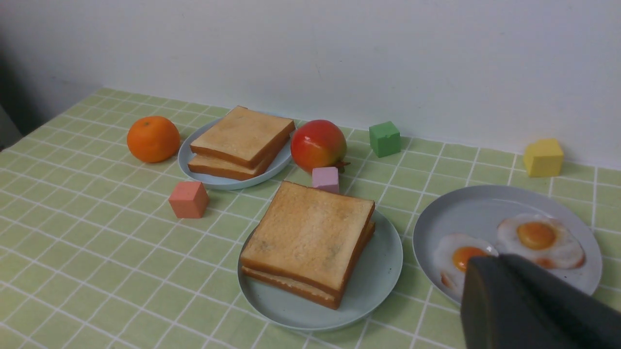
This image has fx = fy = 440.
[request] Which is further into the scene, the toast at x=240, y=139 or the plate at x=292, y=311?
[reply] the toast
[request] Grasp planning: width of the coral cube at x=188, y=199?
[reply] 2.1 inches
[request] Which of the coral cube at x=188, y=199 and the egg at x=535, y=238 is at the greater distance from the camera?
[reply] the coral cube
